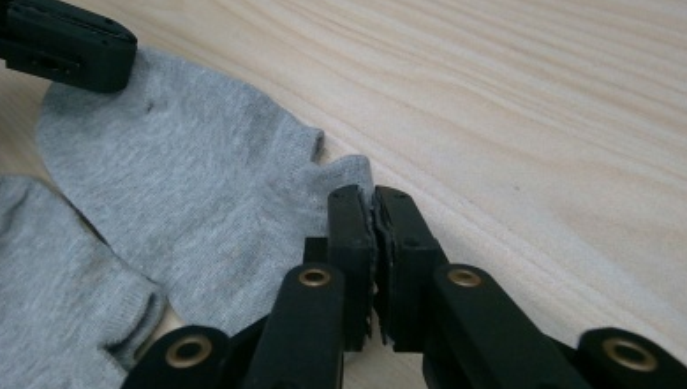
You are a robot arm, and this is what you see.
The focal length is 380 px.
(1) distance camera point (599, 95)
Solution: I'd say 14.2 centimetres.
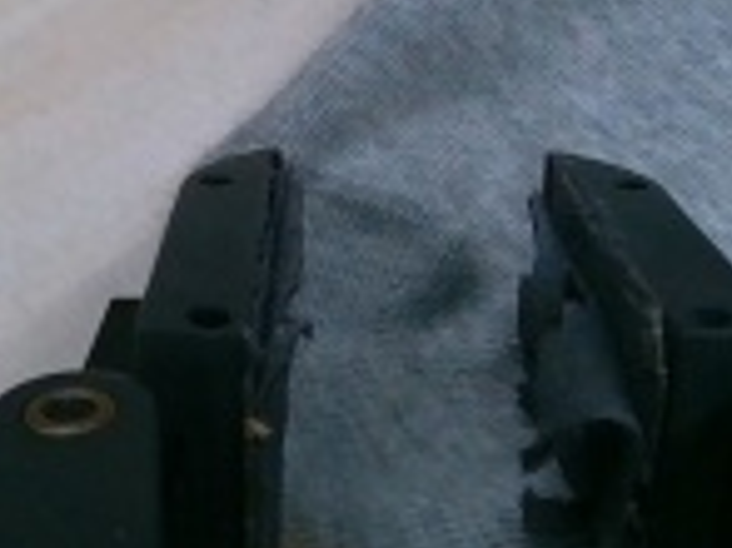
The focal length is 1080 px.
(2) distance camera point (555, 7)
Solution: I'd say 12.5 centimetres.
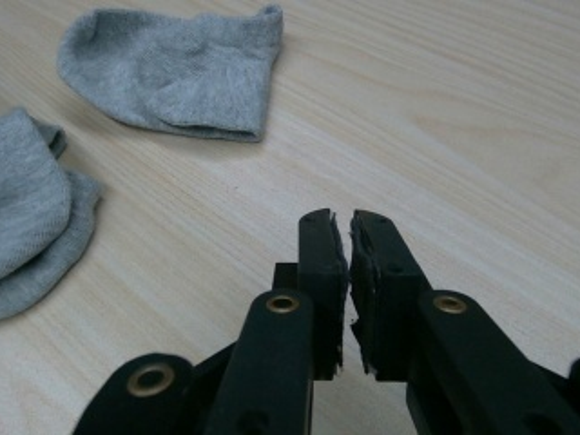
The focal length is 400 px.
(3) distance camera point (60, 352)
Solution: I'd say 13.0 centimetres.
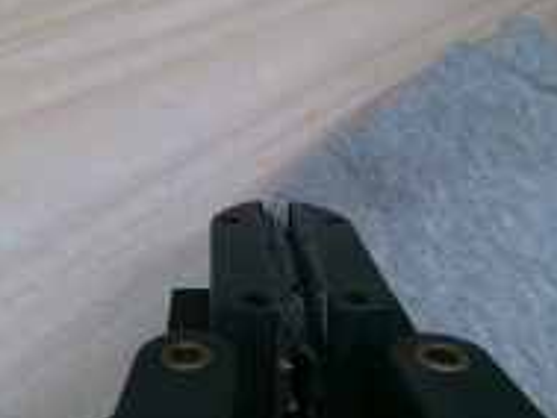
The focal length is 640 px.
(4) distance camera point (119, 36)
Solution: I'd say 14.5 centimetres.
